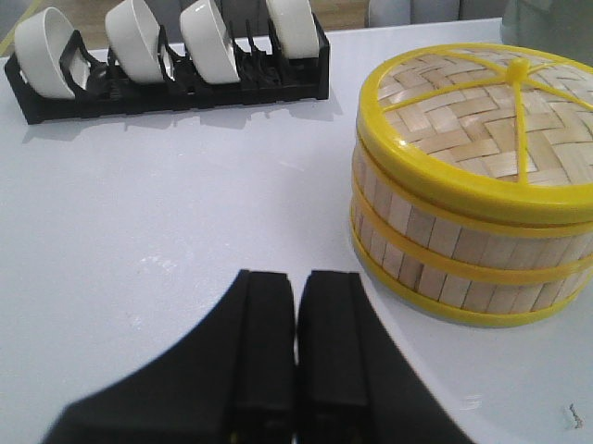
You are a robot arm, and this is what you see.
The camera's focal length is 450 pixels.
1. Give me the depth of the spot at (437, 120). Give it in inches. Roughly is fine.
13 inches
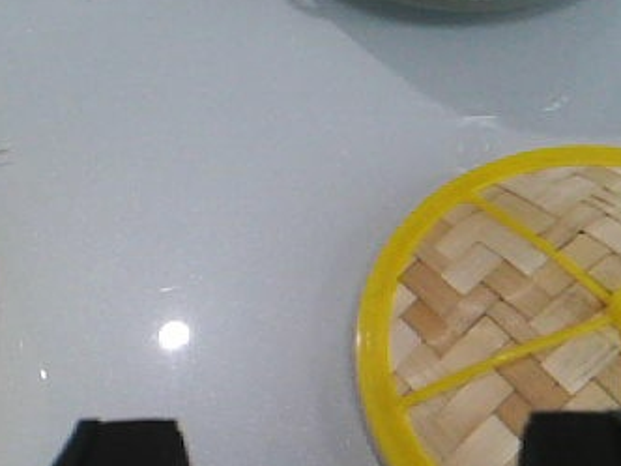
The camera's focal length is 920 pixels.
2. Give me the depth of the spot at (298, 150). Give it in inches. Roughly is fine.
19 inches
